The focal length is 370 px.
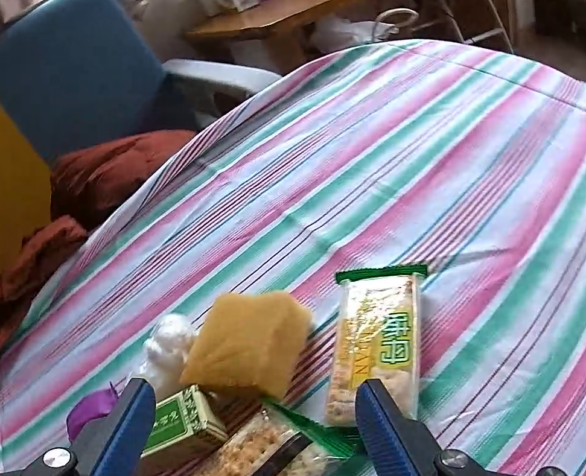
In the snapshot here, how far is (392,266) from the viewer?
23.1 cm

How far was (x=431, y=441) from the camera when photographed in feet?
0.25

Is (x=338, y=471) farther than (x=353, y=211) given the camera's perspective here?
No

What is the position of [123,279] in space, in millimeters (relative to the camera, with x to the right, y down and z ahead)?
(-163, 37, 330)

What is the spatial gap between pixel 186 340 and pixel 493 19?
1901 millimetres

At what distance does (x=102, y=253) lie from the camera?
0.37 metres

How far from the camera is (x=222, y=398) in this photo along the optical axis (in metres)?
0.20

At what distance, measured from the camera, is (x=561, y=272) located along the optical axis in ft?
0.66

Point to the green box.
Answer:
(184, 421)

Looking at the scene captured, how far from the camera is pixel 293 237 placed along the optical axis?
0.976 feet

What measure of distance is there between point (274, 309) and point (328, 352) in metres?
0.04

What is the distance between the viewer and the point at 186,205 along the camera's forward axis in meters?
0.37

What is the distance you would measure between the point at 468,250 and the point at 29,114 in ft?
2.98

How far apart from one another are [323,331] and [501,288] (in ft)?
0.40

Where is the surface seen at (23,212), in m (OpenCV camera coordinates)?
(-0.653, -0.083, 0.736)

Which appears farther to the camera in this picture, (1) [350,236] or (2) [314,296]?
(1) [350,236]

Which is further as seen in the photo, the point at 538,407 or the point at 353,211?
the point at 353,211

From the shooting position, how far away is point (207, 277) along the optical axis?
297 millimetres
